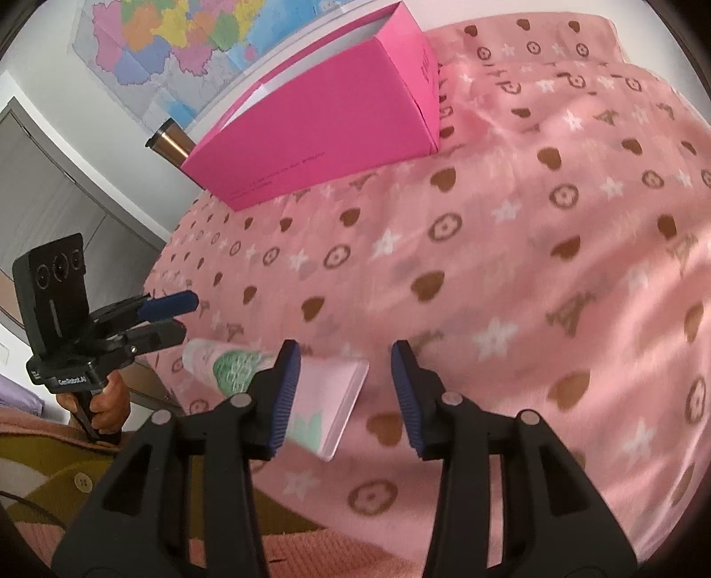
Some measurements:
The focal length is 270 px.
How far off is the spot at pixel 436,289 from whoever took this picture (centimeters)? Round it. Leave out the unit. 14
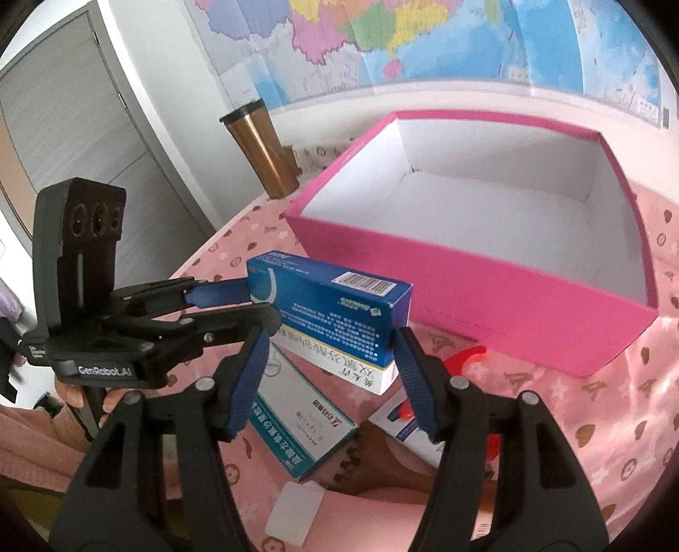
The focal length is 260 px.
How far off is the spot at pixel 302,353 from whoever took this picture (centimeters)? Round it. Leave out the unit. 15
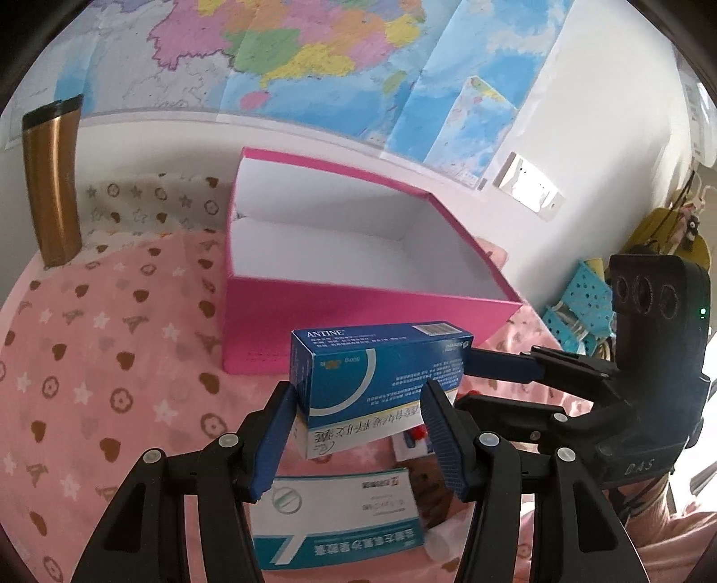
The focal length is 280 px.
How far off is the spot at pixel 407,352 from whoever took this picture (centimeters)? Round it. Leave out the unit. 13
